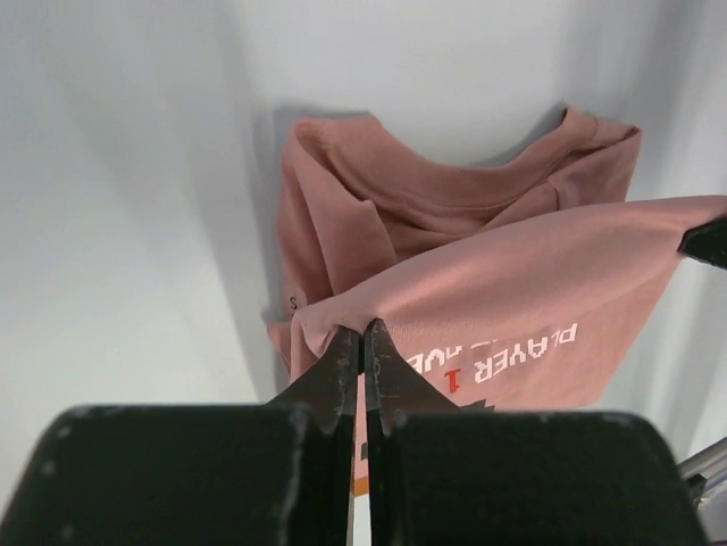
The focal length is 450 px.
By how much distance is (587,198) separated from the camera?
26.4cm

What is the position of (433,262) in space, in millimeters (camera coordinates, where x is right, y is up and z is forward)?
(24, 4, 164)

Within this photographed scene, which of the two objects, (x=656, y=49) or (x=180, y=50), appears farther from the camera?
(x=656, y=49)

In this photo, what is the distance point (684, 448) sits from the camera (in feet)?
1.720

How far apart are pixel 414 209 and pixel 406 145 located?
0.033 meters

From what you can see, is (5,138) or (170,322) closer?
(5,138)

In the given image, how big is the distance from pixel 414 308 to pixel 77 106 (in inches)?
5.73

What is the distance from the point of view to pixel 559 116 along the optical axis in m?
0.258

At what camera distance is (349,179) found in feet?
0.675

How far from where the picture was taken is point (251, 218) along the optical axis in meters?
0.205

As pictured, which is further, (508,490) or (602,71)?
(602,71)

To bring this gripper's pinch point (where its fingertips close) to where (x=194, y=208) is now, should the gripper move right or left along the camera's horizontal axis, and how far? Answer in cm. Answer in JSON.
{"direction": "left", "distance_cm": 7.4}

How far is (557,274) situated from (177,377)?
190 millimetres

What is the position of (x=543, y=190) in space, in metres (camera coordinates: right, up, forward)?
(0.100, 0.047, 0.251)

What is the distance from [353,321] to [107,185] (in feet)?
0.389

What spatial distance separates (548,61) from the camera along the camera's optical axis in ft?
0.794

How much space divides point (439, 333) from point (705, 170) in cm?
30.1

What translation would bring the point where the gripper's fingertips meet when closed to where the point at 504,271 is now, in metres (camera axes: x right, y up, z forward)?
(0.060, 0.019, 0.038)

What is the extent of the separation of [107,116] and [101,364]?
0.109 metres

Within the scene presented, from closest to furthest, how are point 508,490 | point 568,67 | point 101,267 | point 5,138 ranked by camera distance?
point 508,490
point 5,138
point 101,267
point 568,67

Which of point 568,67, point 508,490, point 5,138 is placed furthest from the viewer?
point 568,67

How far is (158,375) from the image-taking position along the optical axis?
21.3cm

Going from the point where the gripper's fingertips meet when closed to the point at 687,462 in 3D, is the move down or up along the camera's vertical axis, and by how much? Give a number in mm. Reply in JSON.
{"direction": "down", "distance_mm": 218}

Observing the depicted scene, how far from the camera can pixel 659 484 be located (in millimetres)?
30

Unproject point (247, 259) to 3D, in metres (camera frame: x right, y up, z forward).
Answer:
(-0.058, 0.006, 0.211)

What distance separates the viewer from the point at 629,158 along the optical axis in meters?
0.271

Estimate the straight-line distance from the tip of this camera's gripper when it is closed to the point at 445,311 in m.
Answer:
0.041
